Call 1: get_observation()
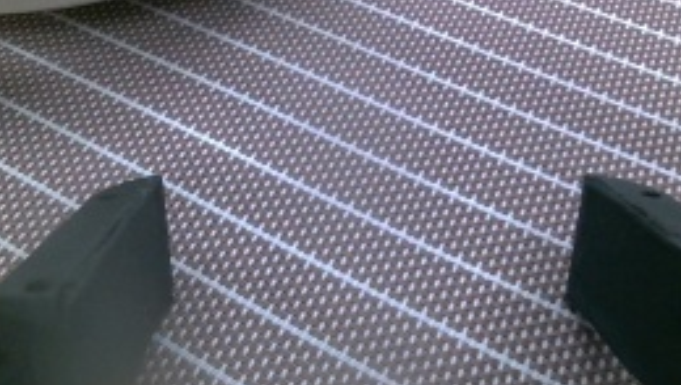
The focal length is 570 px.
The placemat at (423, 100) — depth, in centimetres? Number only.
12.6

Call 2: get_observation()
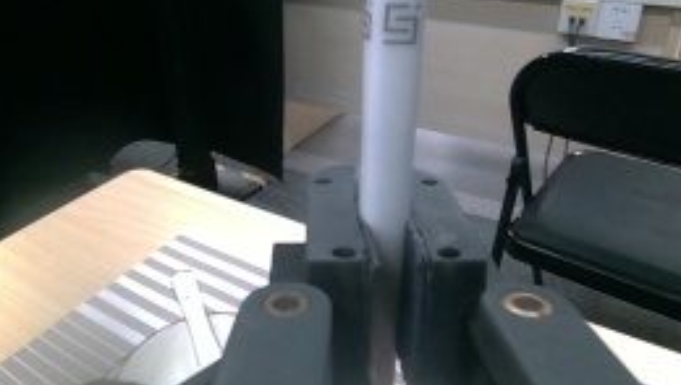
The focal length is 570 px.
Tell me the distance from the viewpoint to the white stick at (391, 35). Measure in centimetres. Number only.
7.4

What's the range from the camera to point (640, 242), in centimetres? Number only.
94.4

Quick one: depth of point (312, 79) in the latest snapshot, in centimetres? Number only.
187.2

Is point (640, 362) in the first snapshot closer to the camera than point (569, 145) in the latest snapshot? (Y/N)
Y

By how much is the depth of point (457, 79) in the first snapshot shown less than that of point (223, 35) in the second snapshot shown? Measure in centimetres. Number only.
140.2

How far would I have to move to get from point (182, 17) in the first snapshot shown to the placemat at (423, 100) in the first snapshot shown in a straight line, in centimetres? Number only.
6.2

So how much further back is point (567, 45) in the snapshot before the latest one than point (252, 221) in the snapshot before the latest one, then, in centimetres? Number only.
2.4

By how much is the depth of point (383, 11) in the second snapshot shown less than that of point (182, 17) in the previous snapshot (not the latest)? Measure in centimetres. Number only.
6.3

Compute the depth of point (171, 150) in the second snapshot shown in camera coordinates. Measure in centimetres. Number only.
191.9

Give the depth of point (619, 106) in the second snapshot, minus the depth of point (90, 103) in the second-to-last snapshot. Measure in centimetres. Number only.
67.4

